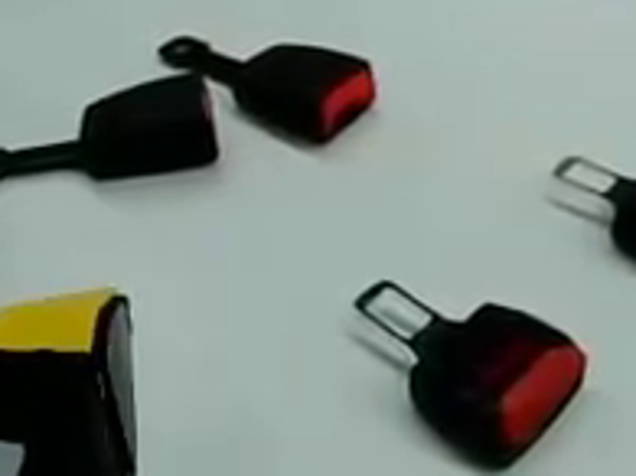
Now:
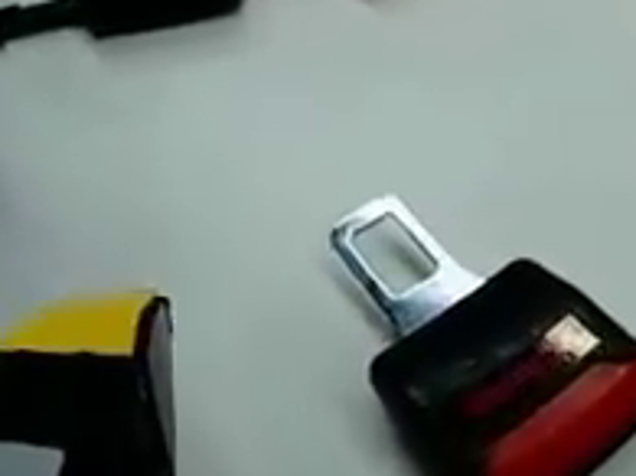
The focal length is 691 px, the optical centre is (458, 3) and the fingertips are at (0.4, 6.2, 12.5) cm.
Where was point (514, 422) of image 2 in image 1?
[508, 387]
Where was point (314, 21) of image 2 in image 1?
[278, 170]
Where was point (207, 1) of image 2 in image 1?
[192, 154]
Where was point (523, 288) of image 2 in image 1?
[495, 316]
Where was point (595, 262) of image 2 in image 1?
[522, 310]
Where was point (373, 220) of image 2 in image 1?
[380, 291]
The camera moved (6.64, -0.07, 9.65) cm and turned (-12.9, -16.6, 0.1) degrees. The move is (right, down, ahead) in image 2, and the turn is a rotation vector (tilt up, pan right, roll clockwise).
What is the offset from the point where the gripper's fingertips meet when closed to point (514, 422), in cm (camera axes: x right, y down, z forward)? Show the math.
In image 1: (508, 387)
Lens distortion: significant, but it mostly cancels in the depth
Corrected for the turn = (508, 387) rotated by (12.9, 16.6, -0.1) degrees = (706, 219)
Shift in y = 219 - 422 = -203 px
Pixels from centre = 219 - 3 = 216 px
Depth = (focal length · move down - pixels from centre · move ahead) / shift = (691 · (-0.07) - 216 · 9.65) / (-203) = (-48.37 - 2084.4) / (-203) = -2132.77 / (-203) = 10.5 cm
Right of the camera ≈ 1.0 cm
Down from the camera ≈ 7.4 cm
From the fingertips = (right, down, depth) - fingertips = (1.0, 7.4, 10.5) - (0.4, 6.2, 12.5) = (0.6, 1.2, -2.0) cm
Between the fingers? maybe
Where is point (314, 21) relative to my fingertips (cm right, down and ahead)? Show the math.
In image 1: (278, 170)
Lens distortion: small
Corrected for the turn = (278, 170) rotated by (12.9, 16.6, -0.1) degrees = (485, 8)
Shift in x = 485 - 314 = 171 px
Pixels from centre = 485 - 458 = 27 px
Depth = (focal length · move right - pixels from centre · move ahead) / shift = (691 · 6.64 - 27 · 9.65) / 171 = (4588.24 - 260.55) / 171 = 4327.69 / 171 = 25.3 cm
Right of the camera = (x - centre x) · depth / focal length = (314 - 458) · 25.3 / 691 = -5.3 cm
Down from the camera = (y - centre y) · depth / focal length = (21 - 3) · 25.3 / 691 = 0.7 cm
From the fingertips = (right, down, depth) - fingertips = (-5.3, 0.7, 25.3) - (0.4, 6.2, 12.5) = (-5.7, -5.5, 12.8) cm
Between the fingers? no
